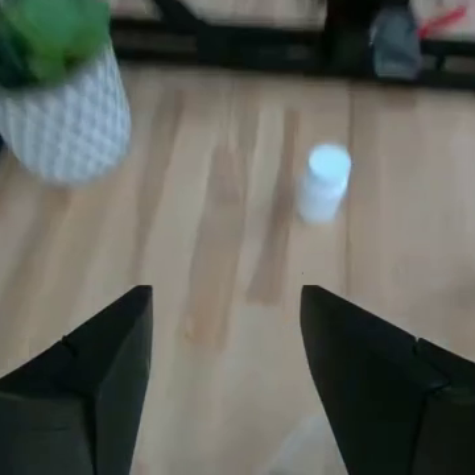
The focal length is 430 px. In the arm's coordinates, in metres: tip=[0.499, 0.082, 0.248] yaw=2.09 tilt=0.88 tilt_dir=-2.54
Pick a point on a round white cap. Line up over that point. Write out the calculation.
Round white cap: pixel (327, 156)
Where the gripper would land: (241, 424)
Gap right in the picture ~ 0.083 m
Gap up in the picture ~ 0.201 m
Picture right, in the arm's axes = (cos(yaw), sin(yaw)) = (cos(2.09), sin(2.09)) = (-0.496, 0.868)
Picture up, in the arm's axes = (-sin(yaw), cos(yaw)) = (-0.868, -0.496)
Move = gap right * picture right + gap up * picture up = 0.083 * (-0.496, 0.868) + 0.201 * (-0.868, -0.496) = (-0.216, -0.028) m
New position = tip + move = (0.499, 0.082) + (-0.216, -0.028) = (0.283, 0.054) m
Distance to move = sqrt((-0.216)**2 + (-0.028)**2) = 0.218 m
Lined up before moving (within 0.02 m)? 0.218 >= 0.02, so no
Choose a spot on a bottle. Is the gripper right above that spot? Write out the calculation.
Bottle: pixel (322, 186)
Where the gripper would land: (241, 424)
Gap right in the picture ~ 0.077 m
Gap up in the picture ~ 0.179 m
Picture right, in the arm's axes = (cos(yaw), sin(yaw)) = (cos(2.09), sin(2.09)) = (-0.496, 0.868)
Picture up, in the arm's axes = (-sin(yaw), cos(yaw)) = (-0.868, -0.496)
Move = gap right * picture right + gap up * picture up = 0.077 * (-0.496, 0.868) + 0.179 * (-0.868, -0.496) = (-0.194, -0.022) m
New position = tip + move = (0.499, 0.082) + (-0.194, -0.022) = (0.305, 0.060) m
Distance to move = sqrt((-0.194)**2 + (-0.022)**2) = 0.195 m
Lined up (within 0.02 m)? 0.195 >= 0.02, so no
